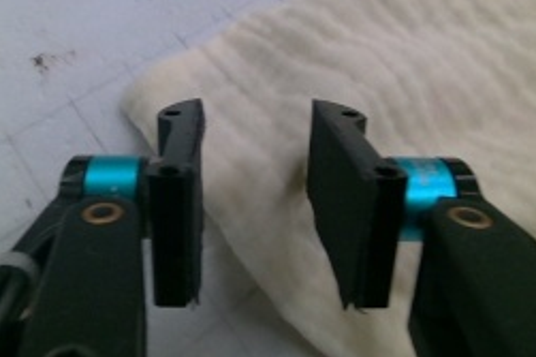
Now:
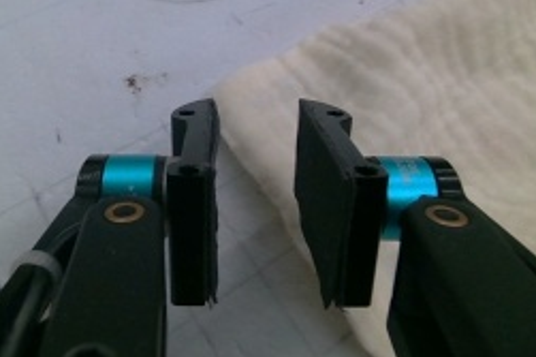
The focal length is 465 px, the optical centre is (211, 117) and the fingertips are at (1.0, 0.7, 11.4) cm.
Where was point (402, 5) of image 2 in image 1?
out of view
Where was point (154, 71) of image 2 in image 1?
[62, 49]
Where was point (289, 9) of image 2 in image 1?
out of view
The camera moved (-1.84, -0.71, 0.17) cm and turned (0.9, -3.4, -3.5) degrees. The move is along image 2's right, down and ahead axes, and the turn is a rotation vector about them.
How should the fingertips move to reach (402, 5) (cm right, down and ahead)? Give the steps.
Same point in image 1: out of view, so can't triangulate
Depth ≈ 16.6 cm
Right of the camera = (x - centre x) × depth / focal length = (402 - 211) × 16.6 / 465 = 6.8 cm
Down from the camera = (y - centre y) × depth / focal length = (5 - 117) × 16.6 / 465 = -4.0 cm
From the fingertips = (right, down, depth) - fingertips = (6.8, -4.0, 16.6) - (1.0, 0.7, 11.4) = (5.8, -4.7, 5.2) cm
Between the fingers? no
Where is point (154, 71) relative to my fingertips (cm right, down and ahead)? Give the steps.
Same point in image 1: (62, 49)
Lens distortion: small
With the camera's turn undone = (62, 49) rotated by (-0.9, 3.4, 3.5) degrees = (96, 50)
Shift in x = 96 - 154 = -58 px
Pixels from centre = 96 - 211 = -115 px
Depth = (focal length × move right - pixels from centre × move ahead) / shift = (465 × (-1.84) - (-115) × 0.17) / (-58) = (-855.6 - (-19.55)) / (-58) = -836.05 / (-58) = 14.4 cm
Right of the camera = (x - centre x) × depth / focal length = (154 - 211) × 14.4 / 465 = -1.8 cm
Down from the camera = (y - centre y) × depth / focal length = (71 - 117) × 14.4 / 465 = -1.4 cm
From the fingertips = (right, down, depth) - fingertips = (-1.8, -1.4, 14.4) - (1.0, 0.7, 11.4) = (-2.8, -2.1, 3.0) cm
Between the fingers? no
